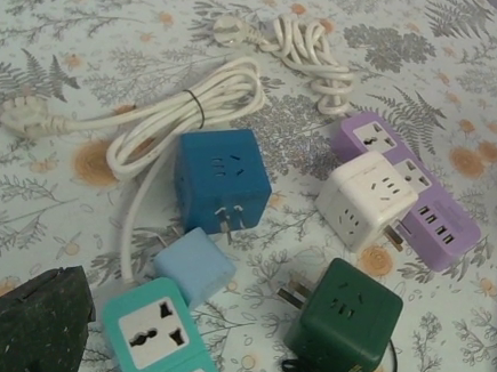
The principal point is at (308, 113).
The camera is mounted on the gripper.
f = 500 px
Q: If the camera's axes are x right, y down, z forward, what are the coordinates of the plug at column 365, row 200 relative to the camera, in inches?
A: (1.7, 2.7, 15.2)
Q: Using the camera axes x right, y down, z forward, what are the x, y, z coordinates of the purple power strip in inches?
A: (4.5, 4.0, 16.8)
